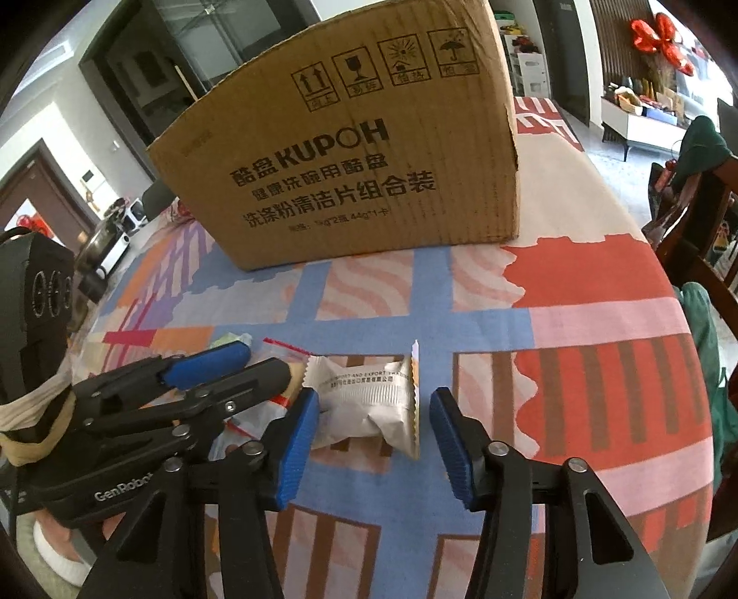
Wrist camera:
Query: So how far away from us is the white printed packet located at (369, 406) in this picture? Round it.
Result: 11 cm.
Query: Can you tell how far the box located at (360, 152) is from the camera? Round it.
Result: 13 cm.
Query: Distance of the surface at (382, 447) from the lens? Round it.
Result: 12 cm.
Query: Between the white printed packet located at (369, 406) and the box located at (360, 152), how far is it? Round it.
Result: 12 cm.
Query: What's the camera's distance to the surface at (279, 535)? Round it.
Result: 11 cm.
